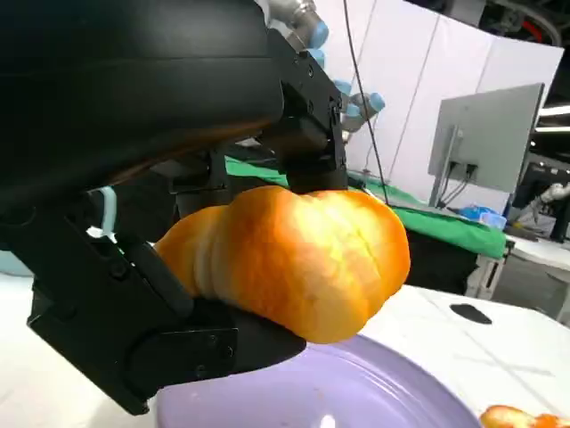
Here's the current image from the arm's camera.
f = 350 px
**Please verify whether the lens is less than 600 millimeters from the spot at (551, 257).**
nope

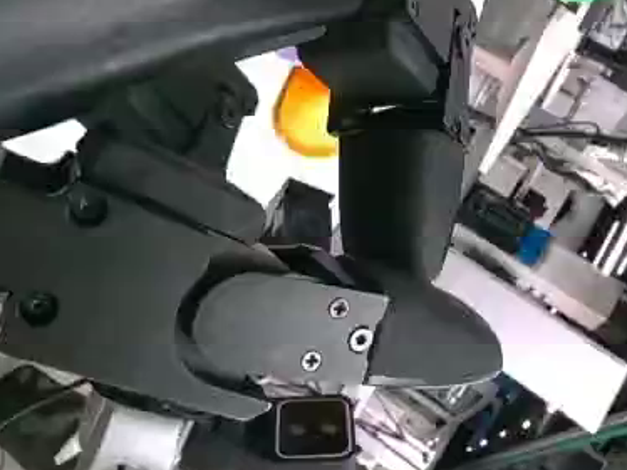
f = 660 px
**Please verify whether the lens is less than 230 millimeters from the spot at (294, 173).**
nope

